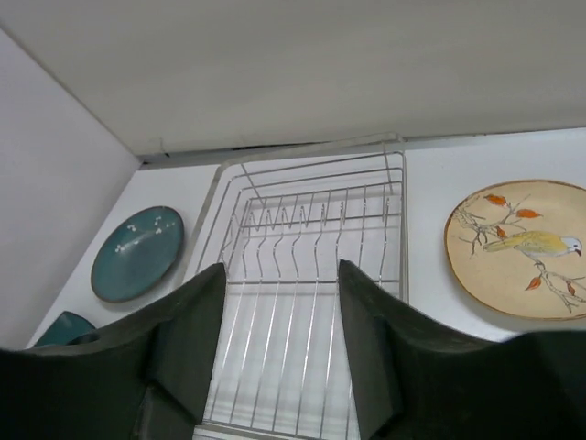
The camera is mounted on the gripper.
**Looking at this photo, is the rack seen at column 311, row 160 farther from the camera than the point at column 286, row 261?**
Yes

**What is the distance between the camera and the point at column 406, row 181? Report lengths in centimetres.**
58.7 cm

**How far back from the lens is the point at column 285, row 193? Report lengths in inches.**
26.7 in

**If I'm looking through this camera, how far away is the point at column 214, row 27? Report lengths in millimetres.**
575 mm

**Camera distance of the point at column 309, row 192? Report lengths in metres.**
0.648 m

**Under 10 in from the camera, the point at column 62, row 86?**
No

